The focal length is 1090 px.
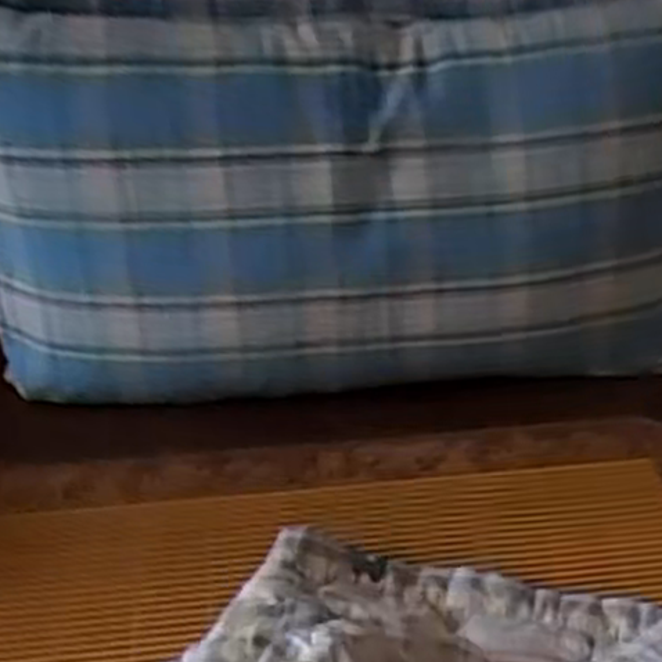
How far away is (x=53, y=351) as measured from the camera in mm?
961

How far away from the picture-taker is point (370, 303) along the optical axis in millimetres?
924

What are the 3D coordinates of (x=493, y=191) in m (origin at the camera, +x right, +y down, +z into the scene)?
(0.140, -0.117, 0.942)

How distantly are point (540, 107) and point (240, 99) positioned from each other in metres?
0.242

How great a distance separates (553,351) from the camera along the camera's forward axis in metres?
0.983

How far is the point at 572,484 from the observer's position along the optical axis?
0.946 m

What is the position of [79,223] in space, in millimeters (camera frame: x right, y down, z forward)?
(-193, -80, 902)

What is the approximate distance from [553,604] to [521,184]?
13.97 inches

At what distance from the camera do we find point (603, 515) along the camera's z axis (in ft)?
3.019

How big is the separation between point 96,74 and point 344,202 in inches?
7.99

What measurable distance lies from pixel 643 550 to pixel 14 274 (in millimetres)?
574

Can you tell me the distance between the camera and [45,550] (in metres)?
0.897

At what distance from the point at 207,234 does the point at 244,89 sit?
0.388 ft

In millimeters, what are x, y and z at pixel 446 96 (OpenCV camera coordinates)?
(93, -182, 883)

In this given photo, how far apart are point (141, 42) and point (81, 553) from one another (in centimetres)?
39.8

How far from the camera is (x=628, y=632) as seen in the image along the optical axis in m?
0.824

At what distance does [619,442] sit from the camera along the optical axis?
0.977 m

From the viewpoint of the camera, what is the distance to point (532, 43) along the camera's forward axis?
890 millimetres
